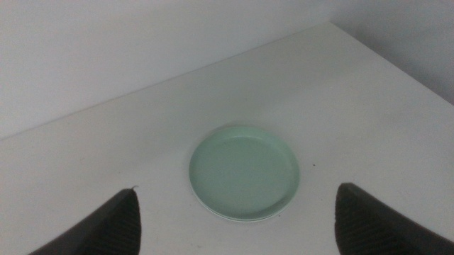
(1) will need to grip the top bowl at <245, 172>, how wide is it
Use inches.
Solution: 7.4
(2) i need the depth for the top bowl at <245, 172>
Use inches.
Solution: 22.2
